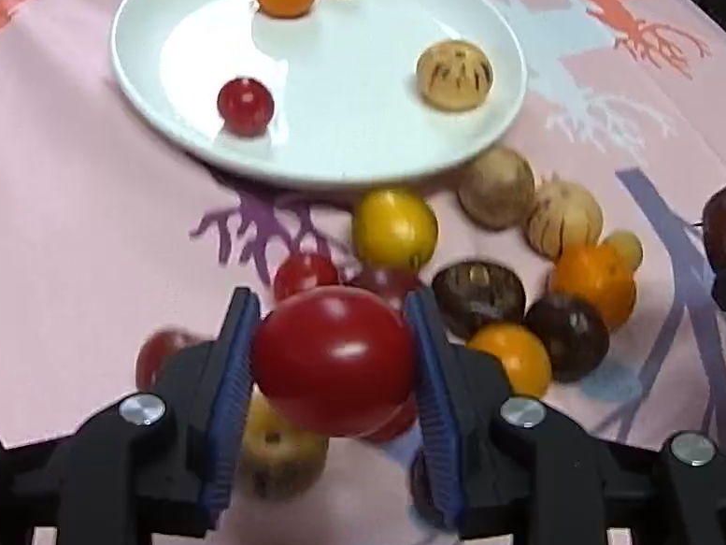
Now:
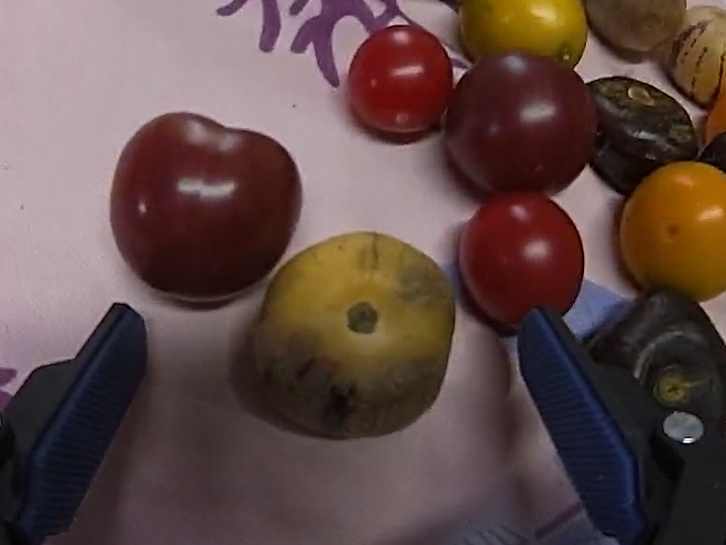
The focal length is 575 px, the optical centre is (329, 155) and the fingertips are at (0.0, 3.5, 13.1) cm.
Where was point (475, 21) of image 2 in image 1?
[359, 233]
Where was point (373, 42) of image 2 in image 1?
[288, 263]
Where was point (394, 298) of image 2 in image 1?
[290, 427]
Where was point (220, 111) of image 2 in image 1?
[195, 320]
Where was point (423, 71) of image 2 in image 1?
[316, 285]
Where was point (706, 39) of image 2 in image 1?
[549, 214]
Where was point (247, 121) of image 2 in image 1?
[212, 326]
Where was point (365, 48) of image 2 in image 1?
[283, 267]
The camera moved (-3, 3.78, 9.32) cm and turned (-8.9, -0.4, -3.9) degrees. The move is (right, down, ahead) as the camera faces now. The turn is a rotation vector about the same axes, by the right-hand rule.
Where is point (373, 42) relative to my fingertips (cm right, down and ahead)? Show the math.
Same point in image 1: (288, 263)
Lens distortion: small
With the camera's turn undone = (288, 263) rotated by (8.9, 0.4, 3.9) degrees = (289, 170)
Disparity in y = 170 - 42 = 128 px
Pixels from centre = 170 - 155 = 15 px
Depth = (focal length * move down - pixels from centre * move ahead) / disparity = (575 * 3.78 - 15 * 9.32) / 128 = (2173.5 - 139.8) / 128 = 2033.7 / 128 = 15.9 cm
Right of the camera = (x - centre x) * depth / focal length = (373 - 329) * 15.9 / 575 = 1.2 cm
Down from the camera = (y - centre y) * depth / focal length = (42 - 155) * 15.9 / 575 = -3.1 cm
From the fingertips = (right, down, depth) - fingertips = (1.2, -3.1, 15.9) - (0.0, 3.5, 13.1) = (1.2, -6.6, 2.8) cm
Between the fingers? no
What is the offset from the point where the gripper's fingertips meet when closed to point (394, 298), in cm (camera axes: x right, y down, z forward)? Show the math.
Same point in image 1: (290, 427)
Lens distortion: too large to triangulate
Depth ≈ 10.4 cm
Right of the camera = (x - centre x) * depth / focal length = (394 - 329) * 10.4 / 575 = 1.2 cm
Down from the camera = (y - centre y) * depth / focal length = (298 - 155) * 10.4 / 575 = 2.6 cm
From the fingertips = (right, down, depth) - fingertips = (1.2, 2.6, 10.4) - (0.0, 3.5, 13.1) = (1.2, -0.9, -2.7) cm
Between the fingers? maybe
